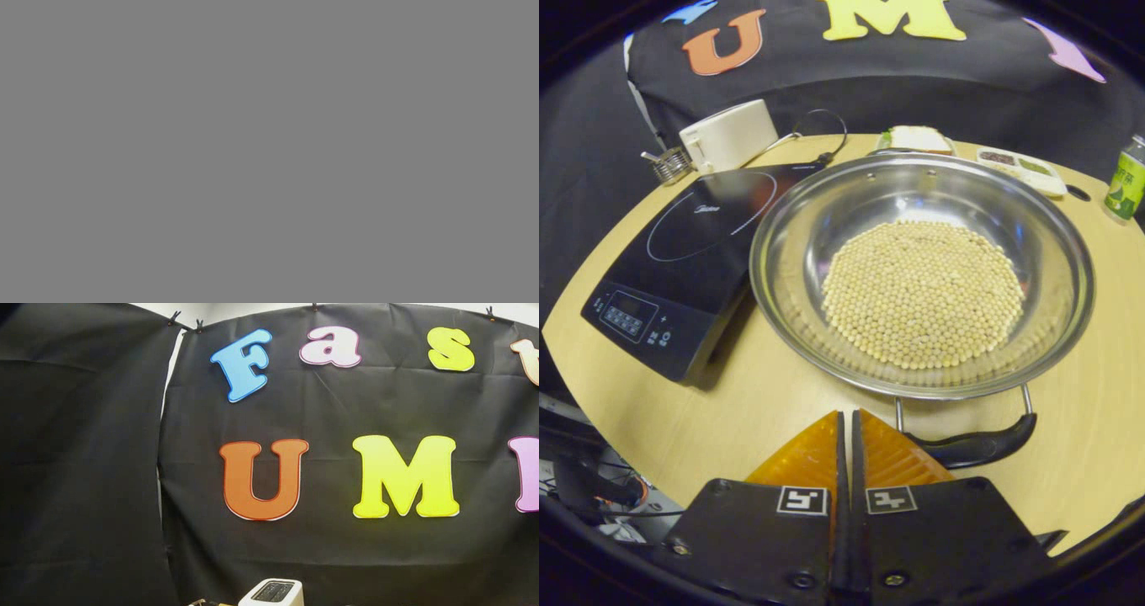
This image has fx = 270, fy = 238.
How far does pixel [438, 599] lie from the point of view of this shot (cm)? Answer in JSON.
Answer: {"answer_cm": 55.7}
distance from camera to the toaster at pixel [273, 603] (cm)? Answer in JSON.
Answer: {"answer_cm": 48.9}
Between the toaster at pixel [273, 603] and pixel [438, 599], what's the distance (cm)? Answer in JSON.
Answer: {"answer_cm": 52.5}
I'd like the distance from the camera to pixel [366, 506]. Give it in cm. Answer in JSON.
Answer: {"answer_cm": 71.3}
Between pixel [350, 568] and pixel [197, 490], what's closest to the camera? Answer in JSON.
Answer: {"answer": "pixel [350, 568]"}
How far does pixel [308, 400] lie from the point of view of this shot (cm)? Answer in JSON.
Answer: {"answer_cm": 84.5}
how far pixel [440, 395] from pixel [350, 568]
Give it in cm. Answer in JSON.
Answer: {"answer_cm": 70.5}
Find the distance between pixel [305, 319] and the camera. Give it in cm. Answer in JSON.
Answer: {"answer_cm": 92.9}
